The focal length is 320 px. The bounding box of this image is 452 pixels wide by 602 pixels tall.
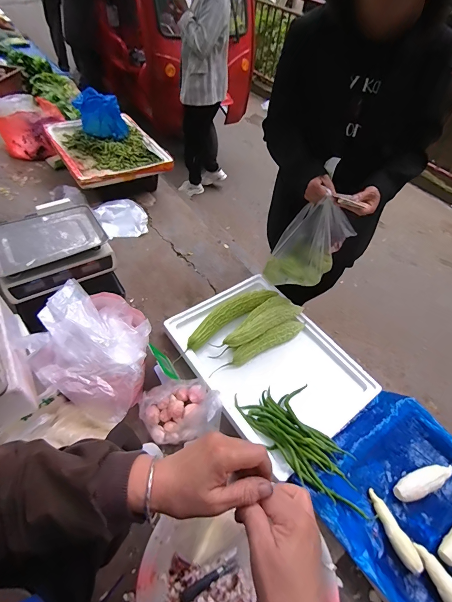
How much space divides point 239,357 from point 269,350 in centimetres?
12.5

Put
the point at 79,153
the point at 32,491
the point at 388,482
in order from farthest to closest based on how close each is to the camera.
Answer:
the point at 79,153 → the point at 388,482 → the point at 32,491

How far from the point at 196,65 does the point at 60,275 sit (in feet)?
5.368

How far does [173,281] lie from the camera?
1.250m

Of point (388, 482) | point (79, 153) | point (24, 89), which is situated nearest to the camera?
point (388, 482)

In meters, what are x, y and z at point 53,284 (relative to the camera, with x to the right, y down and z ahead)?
(-0.534, -0.051, 0.973)

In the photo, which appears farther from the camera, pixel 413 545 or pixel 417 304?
pixel 417 304

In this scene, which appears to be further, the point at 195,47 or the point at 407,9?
the point at 195,47

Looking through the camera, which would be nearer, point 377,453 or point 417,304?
point 377,453

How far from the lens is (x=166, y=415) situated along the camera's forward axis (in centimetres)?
89.5

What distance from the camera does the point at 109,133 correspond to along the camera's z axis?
1485 millimetres

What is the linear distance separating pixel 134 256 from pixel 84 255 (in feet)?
1.068

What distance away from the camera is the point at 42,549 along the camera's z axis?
0.311 m

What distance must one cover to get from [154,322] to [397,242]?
7.389 ft

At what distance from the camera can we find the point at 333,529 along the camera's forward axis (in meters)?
0.738

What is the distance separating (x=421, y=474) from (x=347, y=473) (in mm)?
194

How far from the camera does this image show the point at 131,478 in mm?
307

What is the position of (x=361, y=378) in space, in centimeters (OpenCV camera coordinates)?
(43.7, 24.9, 101.3)

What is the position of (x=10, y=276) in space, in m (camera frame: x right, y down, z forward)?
(-0.619, -0.071, 0.907)

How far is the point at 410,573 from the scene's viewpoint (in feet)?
2.366

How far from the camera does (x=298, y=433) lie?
33.67 inches

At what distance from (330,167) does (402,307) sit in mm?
1778

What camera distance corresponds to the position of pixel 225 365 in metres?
1.015
